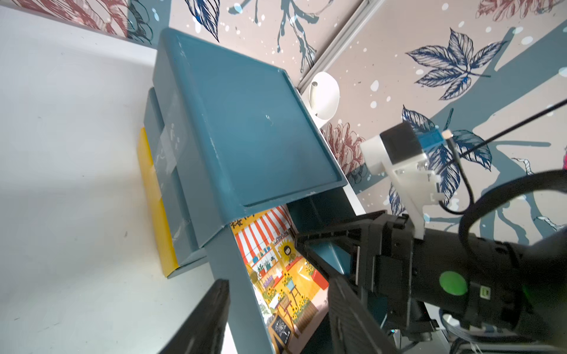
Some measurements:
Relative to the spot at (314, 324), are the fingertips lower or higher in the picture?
higher

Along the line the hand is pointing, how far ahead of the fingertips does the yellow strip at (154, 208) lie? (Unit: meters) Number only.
0.172

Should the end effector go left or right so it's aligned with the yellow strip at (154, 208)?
left

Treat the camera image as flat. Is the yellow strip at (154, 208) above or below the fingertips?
above

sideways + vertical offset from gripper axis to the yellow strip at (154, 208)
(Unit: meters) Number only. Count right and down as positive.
(-0.181, 0.084)

